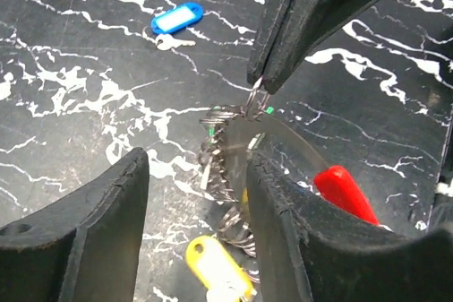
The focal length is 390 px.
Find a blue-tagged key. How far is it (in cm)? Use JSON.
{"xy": [186, 13], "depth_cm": 33.3}
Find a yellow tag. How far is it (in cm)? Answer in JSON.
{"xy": [213, 264], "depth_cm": 23.0}
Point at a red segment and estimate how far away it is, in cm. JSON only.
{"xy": [345, 192], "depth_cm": 14.2}
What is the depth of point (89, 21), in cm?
33.3
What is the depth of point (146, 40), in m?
0.323
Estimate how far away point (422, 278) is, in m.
0.037
